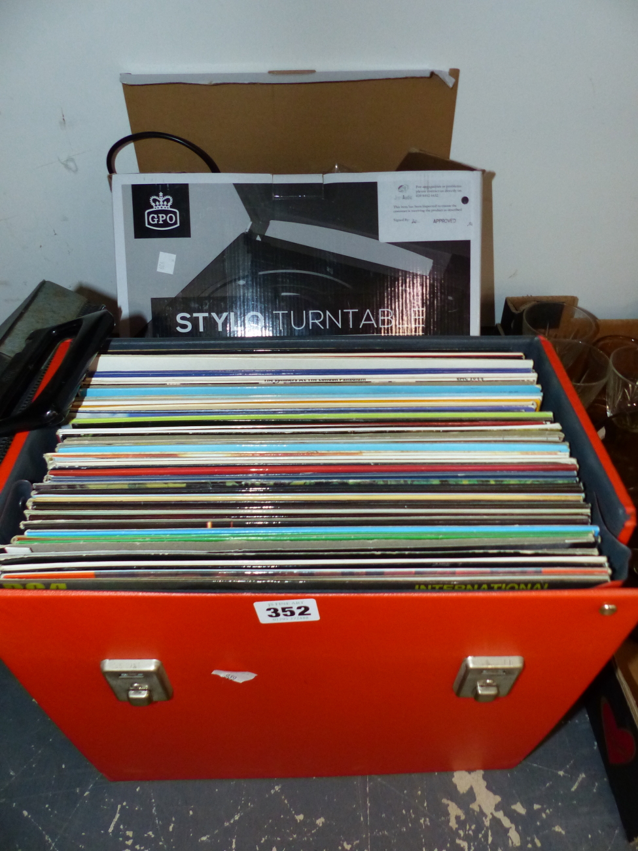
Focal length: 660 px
[INFO] width of the black power cable at <158, 136> in scene (meters): 0.007
[INFO] the metal latch on case at <137, 680> grasp width (meters): 0.029
[INFO] camera depth of the black power cable at <158, 136> (meters): 0.554
[INFO] true-size winner the turntable box at <297, 209> vs the metal latch on case at <137, 680>: turntable box
